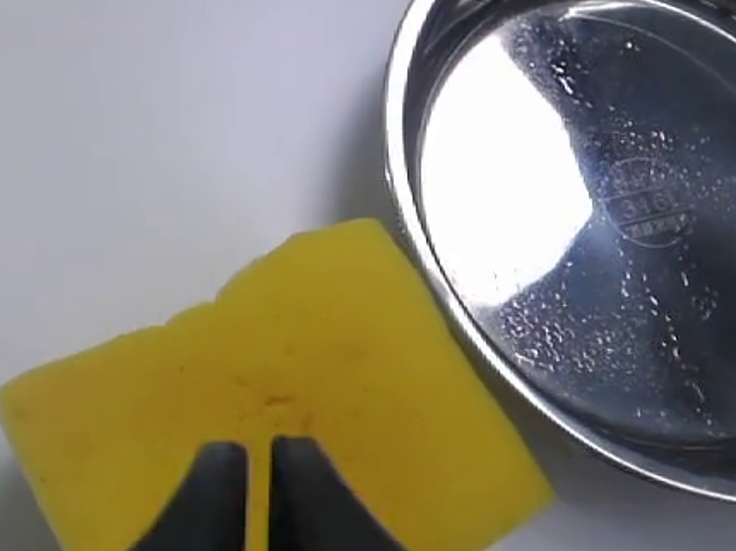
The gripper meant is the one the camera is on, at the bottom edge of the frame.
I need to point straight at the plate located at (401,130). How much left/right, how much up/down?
right by 4.9 cm; up by 2.8 cm
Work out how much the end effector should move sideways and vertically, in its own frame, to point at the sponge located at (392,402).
right by 3.8 cm; down by 3.5 cm
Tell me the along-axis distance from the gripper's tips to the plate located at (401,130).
19.1 cm
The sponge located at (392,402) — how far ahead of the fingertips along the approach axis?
11.1 cm
